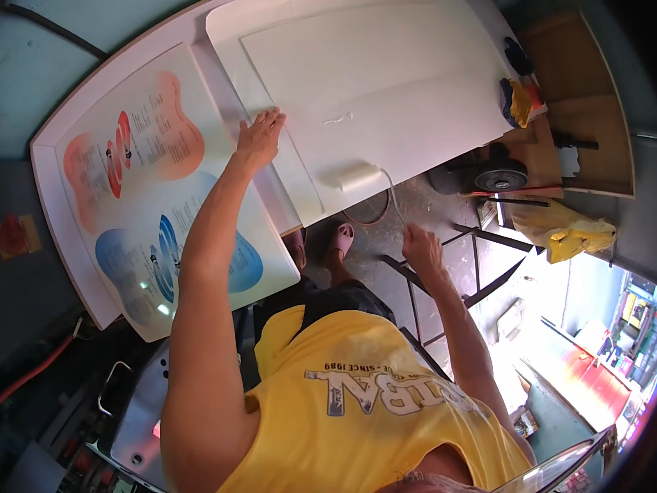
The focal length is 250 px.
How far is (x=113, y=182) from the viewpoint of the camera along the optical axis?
44.3 centimetres

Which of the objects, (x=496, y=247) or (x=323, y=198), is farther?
(x=496, y=247)

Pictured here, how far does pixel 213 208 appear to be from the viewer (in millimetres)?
355

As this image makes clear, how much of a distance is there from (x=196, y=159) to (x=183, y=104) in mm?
144

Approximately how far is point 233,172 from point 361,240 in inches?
43.85

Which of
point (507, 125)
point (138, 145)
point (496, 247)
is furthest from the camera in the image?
point (496, 247)

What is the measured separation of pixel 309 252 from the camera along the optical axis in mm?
1473

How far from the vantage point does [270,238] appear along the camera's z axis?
1.877 feet

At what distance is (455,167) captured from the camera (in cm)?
141.5

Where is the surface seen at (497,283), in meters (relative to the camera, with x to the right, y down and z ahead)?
(0.698, 0.154, 0.855)

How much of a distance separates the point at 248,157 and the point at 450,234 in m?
1.597

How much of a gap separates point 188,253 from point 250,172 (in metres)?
0.189

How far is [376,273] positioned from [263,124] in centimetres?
122.4

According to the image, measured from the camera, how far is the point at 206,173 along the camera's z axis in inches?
19.65

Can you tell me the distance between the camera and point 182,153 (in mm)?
472

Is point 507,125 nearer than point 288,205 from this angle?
No

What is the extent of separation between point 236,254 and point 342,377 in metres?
0.390

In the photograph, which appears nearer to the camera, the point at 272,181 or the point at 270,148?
the point at 270,148

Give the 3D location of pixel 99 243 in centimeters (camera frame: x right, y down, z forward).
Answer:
(-60.9, -0.2, 46.7)

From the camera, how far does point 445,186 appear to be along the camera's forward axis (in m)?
1.466

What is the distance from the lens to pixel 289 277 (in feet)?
2.000

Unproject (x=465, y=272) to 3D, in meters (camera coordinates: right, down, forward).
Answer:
(1.035, 0.194, 1.689)

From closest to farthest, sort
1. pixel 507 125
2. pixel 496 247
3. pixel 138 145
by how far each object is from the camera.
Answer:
1. pixel 138 145
2. pixel 507 125
3. pixel 496 247
